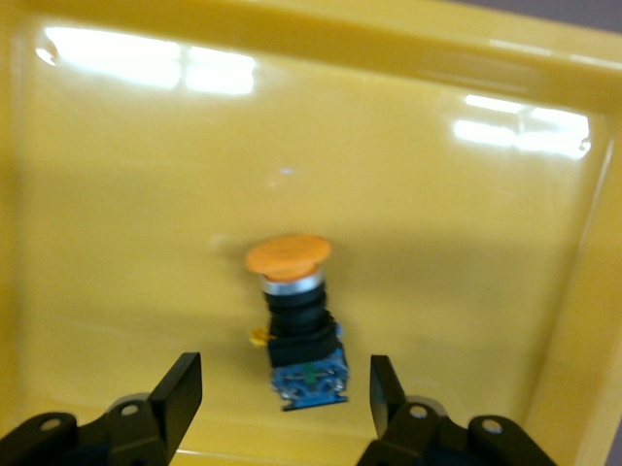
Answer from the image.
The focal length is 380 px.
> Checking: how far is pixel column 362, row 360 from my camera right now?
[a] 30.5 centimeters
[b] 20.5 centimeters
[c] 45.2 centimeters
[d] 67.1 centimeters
b
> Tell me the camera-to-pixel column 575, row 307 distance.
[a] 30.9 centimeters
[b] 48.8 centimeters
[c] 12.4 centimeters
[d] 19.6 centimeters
d
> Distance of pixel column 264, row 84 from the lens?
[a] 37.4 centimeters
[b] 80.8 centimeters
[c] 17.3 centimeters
c
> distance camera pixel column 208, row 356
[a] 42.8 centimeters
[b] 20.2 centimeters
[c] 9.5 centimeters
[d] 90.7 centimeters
b
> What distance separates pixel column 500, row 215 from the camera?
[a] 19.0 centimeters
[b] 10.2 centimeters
a
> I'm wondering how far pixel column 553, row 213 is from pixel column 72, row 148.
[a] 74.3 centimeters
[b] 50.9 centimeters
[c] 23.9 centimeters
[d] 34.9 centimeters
c
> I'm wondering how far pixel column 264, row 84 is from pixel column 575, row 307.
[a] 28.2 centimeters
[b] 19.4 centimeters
b
